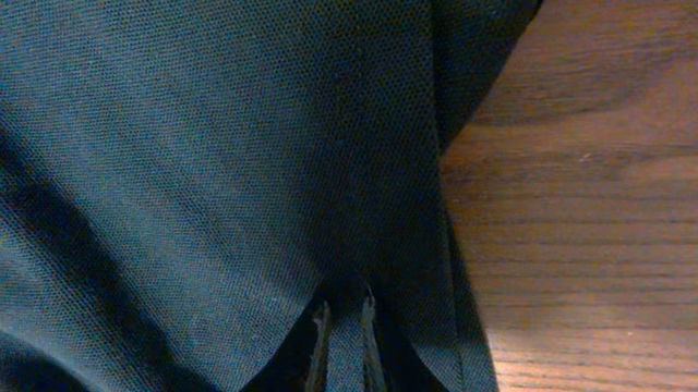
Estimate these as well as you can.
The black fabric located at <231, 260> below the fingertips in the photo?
no
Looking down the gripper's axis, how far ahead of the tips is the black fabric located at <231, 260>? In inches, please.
0.4in
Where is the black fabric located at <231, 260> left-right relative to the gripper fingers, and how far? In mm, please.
31mm left
